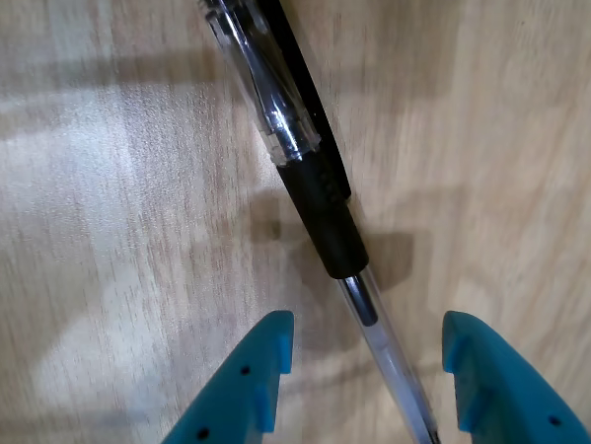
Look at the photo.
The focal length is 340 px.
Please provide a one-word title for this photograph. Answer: Stationery
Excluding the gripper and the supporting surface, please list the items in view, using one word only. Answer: Pen
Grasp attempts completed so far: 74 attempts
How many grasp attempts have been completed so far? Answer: 74 attempts
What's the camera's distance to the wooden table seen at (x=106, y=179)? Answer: Approx. 11.3 cm.
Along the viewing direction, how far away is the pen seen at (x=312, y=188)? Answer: Approx. 11.2 cm.
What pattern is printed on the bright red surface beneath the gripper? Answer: The surface is not bright red; it is light brown with a wood grain.
